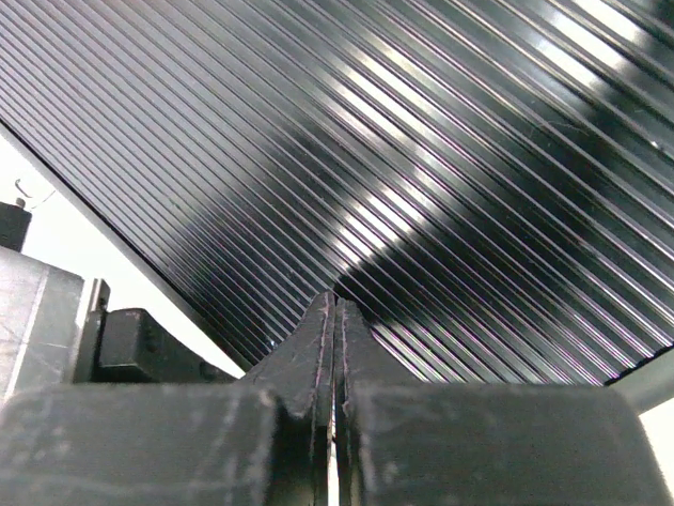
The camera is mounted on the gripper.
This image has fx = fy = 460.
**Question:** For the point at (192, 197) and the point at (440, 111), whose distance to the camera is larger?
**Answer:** The point at (192, 197).

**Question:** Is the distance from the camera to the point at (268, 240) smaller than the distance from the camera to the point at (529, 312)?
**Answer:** No.

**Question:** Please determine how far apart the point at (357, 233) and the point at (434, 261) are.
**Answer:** 0.025 m.

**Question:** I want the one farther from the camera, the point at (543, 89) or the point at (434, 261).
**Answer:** The point at (434, 261).

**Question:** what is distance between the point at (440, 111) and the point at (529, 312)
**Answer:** 0.061 m.

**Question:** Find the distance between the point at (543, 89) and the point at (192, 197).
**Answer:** 0.123 m.

